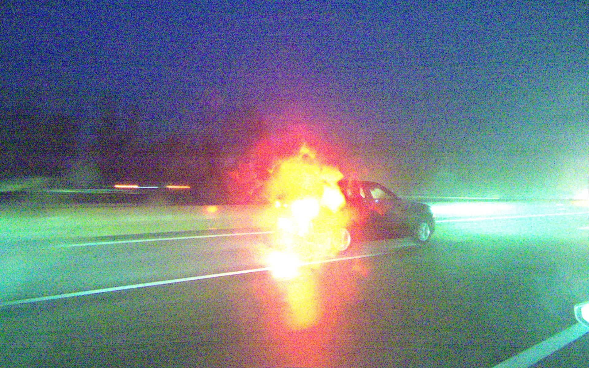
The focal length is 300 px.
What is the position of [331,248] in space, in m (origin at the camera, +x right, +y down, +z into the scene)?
(0.80, 1.38, 6.97)

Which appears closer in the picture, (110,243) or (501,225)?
(110,243)

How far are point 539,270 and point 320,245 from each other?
421 centimetres

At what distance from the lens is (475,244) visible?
7.90 meters

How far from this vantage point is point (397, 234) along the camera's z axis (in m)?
9.20

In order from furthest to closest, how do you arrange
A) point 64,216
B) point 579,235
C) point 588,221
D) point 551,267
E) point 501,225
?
point 588,221 → point 501,225 → point 579,235 → point 64,216 → point 551,267

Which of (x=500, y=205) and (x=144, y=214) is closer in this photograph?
(x=144, y=214)

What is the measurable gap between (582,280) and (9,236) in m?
12.2

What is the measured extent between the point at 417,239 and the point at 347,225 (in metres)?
2.92

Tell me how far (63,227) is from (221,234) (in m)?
5.70

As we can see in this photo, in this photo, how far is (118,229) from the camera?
28.7 ft

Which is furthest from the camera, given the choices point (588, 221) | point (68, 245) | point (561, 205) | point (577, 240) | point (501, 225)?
point (561, 205)

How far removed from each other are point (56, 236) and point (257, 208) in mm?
6229

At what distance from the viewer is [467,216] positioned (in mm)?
15826

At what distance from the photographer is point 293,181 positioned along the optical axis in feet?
20.7

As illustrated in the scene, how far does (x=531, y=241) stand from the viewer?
8.56 metres

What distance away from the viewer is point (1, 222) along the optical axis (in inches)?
299

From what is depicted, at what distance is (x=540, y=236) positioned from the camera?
939 centimetres

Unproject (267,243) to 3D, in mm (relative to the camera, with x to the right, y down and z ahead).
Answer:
(-560, 1059, 5840)

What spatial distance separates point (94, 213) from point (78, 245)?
128cm

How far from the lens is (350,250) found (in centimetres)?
692

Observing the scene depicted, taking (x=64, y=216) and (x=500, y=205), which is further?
(x=500, y=205)

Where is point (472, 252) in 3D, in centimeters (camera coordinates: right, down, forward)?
(409, 148, 702)
